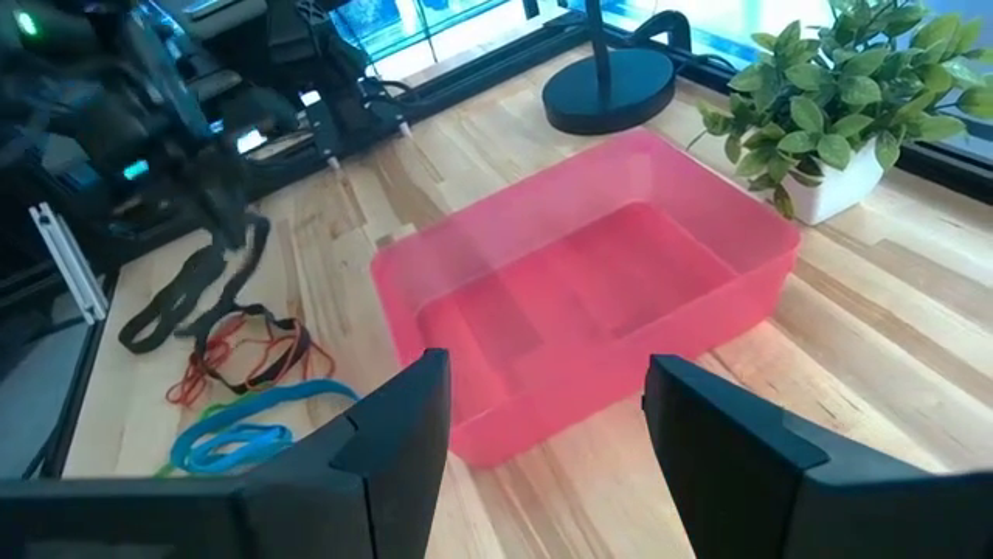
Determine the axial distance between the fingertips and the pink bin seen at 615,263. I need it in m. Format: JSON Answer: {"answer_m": 0.298}
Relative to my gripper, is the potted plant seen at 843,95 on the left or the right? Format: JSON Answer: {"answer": "right"}
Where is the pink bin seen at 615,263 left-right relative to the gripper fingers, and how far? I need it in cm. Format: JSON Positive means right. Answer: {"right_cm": 8.0}
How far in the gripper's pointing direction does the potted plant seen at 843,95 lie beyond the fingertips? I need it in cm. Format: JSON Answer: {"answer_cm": 21.3}
